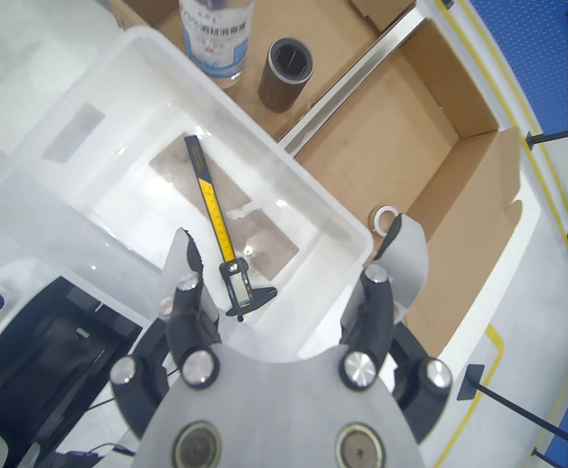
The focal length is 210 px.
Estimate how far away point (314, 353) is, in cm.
32.5
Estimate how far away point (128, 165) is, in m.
0.241
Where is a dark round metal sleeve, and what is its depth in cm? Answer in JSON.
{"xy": [289, 67], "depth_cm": 23.8}
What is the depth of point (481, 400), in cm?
162.8
